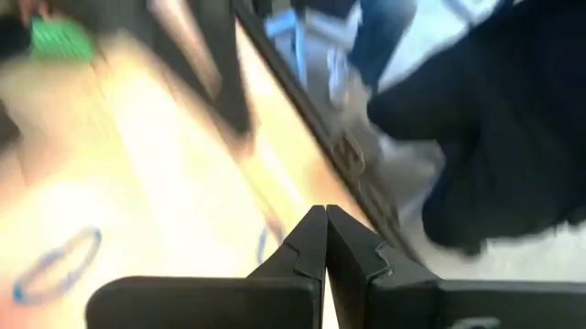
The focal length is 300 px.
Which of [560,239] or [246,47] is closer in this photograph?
[246,47]

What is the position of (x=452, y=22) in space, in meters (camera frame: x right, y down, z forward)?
(0.929, -0.860, 1.737)

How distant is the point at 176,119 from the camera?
338 millimetres

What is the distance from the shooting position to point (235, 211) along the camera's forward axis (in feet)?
1.00

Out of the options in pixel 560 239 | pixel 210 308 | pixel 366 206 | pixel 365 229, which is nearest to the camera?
pixel 210 308

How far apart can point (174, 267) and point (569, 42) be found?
0.76 m

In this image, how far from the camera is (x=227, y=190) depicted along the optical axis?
1.029ft

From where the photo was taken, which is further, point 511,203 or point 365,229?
point 511,203

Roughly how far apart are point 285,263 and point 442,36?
6.471ft

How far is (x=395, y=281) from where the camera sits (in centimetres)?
5.6

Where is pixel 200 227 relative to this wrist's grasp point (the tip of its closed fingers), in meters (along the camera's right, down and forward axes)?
(-0.105, 0.040, 0.185)

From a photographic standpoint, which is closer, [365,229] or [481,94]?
[365,229]

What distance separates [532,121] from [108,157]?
0.77 metres

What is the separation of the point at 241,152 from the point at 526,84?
661 mm

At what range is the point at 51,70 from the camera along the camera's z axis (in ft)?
1.11

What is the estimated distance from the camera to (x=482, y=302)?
0.115 ft

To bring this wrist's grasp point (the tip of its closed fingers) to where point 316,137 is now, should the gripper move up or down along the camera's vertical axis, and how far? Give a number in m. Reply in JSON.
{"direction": "up", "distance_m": 0.055}

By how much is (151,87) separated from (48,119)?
0.358 feet

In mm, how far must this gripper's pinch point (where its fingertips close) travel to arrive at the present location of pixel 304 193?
217

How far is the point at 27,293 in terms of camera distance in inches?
9.88

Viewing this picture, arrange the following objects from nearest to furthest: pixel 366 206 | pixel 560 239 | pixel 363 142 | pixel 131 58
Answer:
pixel 363 142
pixel 366 206
pixel 131 58
pixel 560 239

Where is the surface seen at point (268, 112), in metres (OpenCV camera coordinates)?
(-0.033, -0.066, 0.361)

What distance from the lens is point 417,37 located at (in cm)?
163.6

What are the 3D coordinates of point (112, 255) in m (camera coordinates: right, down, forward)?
(-0.170, 0.082, 0.272)

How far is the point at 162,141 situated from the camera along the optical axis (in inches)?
12.77

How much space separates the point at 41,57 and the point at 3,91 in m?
0.05

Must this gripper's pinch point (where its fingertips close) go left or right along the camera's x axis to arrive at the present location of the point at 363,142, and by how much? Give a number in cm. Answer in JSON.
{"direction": "right", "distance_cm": 5.7}
